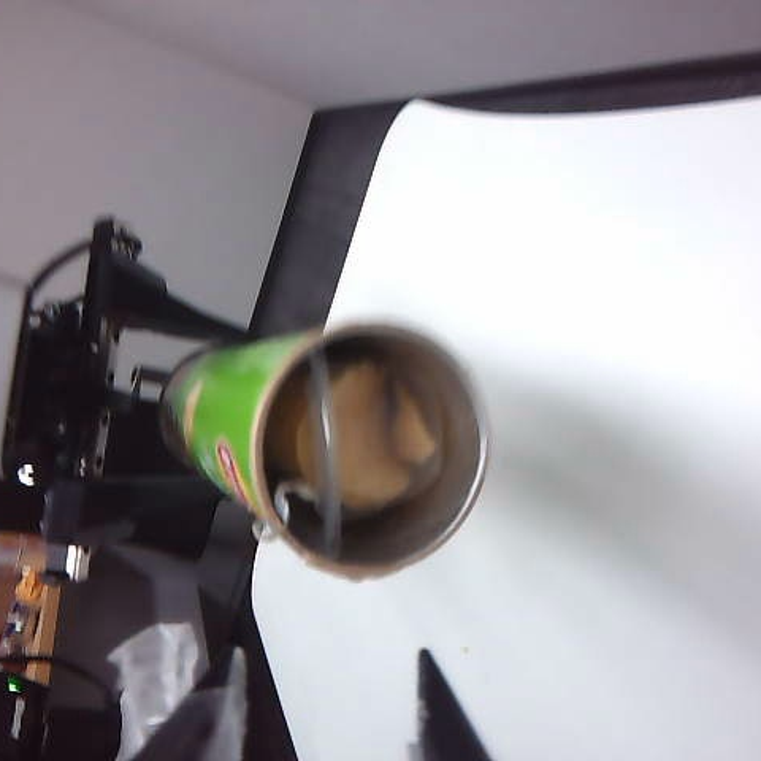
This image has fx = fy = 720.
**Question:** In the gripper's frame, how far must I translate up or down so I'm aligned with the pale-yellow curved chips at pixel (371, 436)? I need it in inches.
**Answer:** The gripper should go 1.6 in down.

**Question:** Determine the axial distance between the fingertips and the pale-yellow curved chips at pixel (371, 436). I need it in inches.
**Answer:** 4.2 in more.

